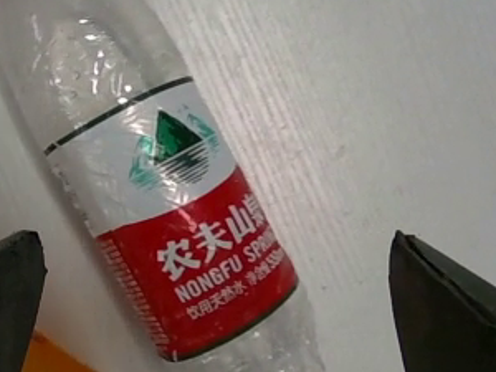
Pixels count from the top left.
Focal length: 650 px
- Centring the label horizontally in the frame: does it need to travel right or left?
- Right.
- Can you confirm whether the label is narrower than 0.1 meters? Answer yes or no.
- Yes.
